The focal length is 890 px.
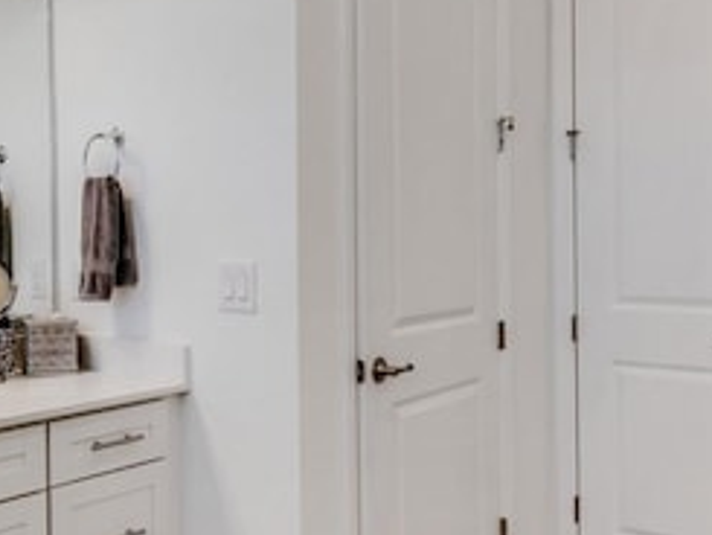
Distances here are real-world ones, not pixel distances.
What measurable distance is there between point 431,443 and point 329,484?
0.45 meters

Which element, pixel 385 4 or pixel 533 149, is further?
pixel 533 149

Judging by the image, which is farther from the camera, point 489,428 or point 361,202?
point 489,428

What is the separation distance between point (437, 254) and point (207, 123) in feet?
2.44

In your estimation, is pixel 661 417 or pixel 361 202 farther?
pixel 661 417

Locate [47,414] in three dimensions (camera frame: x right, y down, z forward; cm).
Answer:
(-66, 31, 182)

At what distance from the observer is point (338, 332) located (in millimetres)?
2098

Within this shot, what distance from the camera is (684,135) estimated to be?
290 centimetres

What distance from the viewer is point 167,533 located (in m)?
2.15

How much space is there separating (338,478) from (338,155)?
0.76 meters

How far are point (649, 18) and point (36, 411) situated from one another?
2231mm

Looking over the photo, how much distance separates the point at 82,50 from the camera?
7.83 feet

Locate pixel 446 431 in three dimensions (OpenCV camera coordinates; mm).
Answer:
(230, 451, 2518)

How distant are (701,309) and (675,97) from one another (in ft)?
2.15

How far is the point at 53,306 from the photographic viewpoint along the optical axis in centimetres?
244

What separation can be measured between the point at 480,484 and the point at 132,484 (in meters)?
1.10

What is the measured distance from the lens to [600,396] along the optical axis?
121 inches

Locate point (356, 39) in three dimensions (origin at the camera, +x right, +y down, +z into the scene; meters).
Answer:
(-0.01, -0.55, 2.14)

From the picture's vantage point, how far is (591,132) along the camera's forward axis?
10.0ft

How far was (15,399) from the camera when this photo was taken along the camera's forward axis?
1915 millimetres

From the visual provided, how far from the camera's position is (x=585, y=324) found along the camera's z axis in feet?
10.1
